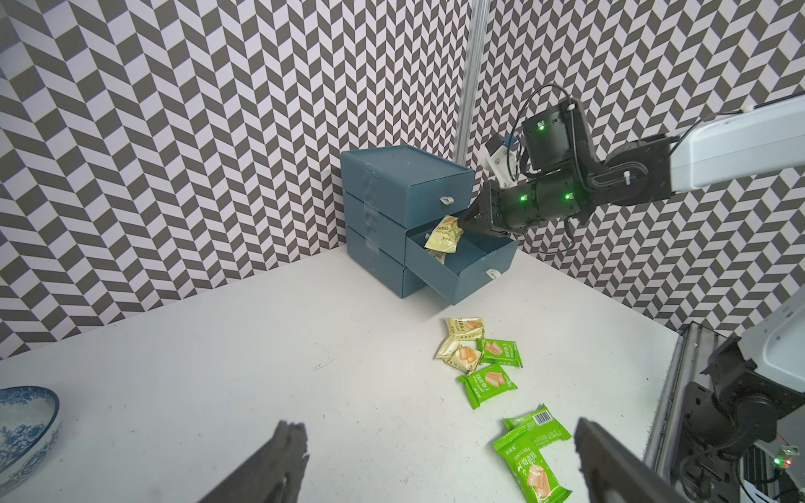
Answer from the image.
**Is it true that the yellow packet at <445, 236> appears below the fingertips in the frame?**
No.

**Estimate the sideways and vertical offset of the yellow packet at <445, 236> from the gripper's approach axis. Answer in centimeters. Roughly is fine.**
Right 4 cm, down 10 cm.

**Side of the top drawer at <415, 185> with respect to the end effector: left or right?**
Left.

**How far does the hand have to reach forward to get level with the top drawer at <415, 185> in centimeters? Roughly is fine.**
42 cm.

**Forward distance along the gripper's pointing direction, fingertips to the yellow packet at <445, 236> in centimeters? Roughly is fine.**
40 cm.

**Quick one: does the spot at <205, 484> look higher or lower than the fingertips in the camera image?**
Lower.

